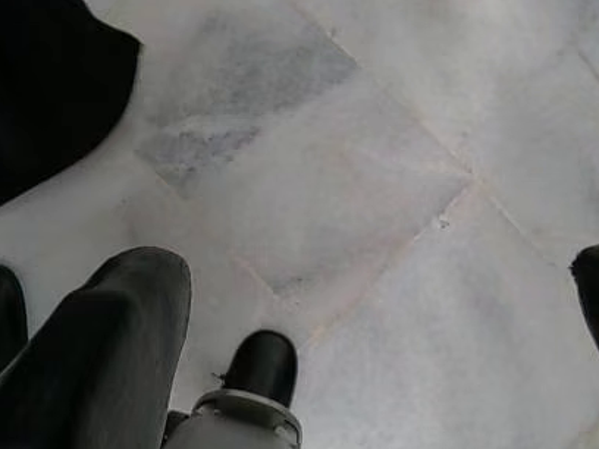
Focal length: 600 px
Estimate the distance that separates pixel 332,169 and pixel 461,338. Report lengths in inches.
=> Around 8.9 in.
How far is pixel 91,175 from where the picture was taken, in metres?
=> Somewhere near 0.645 m.
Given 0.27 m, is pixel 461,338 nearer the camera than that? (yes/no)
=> no
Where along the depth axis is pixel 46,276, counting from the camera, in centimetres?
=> Estimated at 64.8 cm.
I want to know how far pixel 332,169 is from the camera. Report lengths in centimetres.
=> About 63.9 cm from the camera.
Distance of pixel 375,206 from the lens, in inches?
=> The camera is 25.0 in from pixel 375,206.
